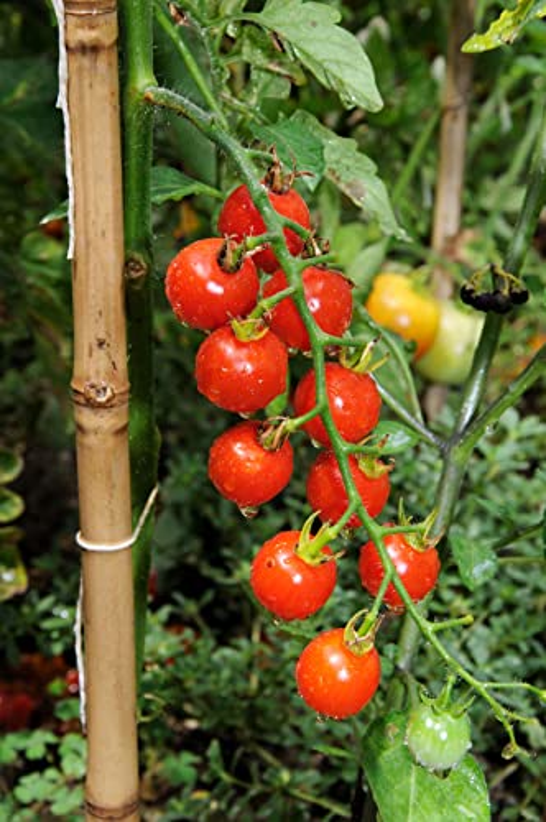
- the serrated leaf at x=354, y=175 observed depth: 61 cm
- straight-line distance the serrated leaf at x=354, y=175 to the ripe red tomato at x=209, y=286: 13 cm
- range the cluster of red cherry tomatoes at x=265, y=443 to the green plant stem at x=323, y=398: 3 cm
